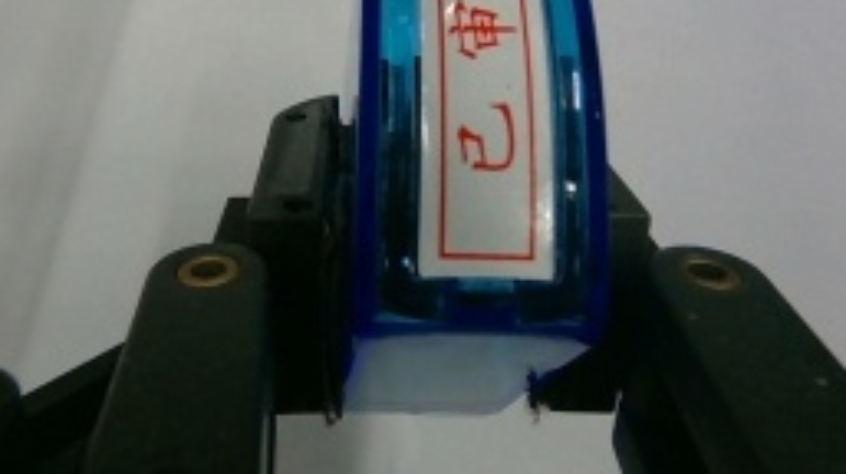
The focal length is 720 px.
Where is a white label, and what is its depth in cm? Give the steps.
Position in the image: (485, 110)
Endpoints: (424, 81), (549, 80)
Size in the image = sqrt((549 - 424)^2 + (81 - 80)^2) = 125 px
Actual size ≈ 1.3 cm
Depth = focal length * actual size / size in the image = 720 * 1.3 / 125 = 7.5 cm
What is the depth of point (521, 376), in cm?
8.0
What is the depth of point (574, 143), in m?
0.07
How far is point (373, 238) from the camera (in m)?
0.07
